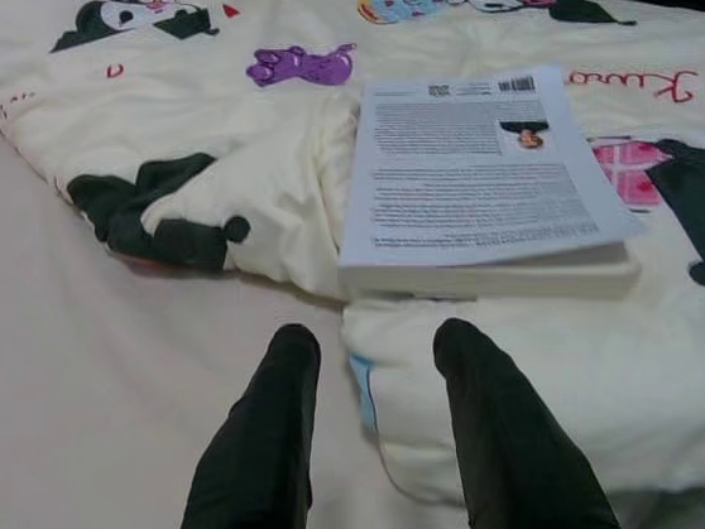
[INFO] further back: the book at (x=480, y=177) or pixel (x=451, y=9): pixel (x=451, y=9)
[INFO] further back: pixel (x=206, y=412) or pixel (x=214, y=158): pixel (x=214, y=158)
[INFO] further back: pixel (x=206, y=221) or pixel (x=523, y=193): pixel (x=206, y=221)
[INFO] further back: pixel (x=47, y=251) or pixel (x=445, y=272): pixel (x=47, y=251)
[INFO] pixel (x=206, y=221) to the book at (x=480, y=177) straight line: 7 inches
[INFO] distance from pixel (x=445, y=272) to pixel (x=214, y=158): 8 inches
